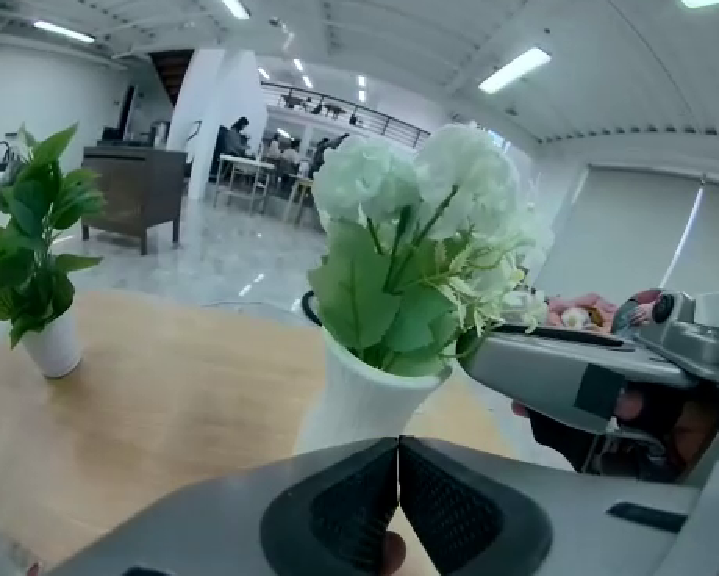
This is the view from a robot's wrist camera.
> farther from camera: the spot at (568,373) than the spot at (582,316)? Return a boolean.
False
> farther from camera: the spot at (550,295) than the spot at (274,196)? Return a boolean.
False
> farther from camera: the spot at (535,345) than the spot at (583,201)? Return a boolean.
False
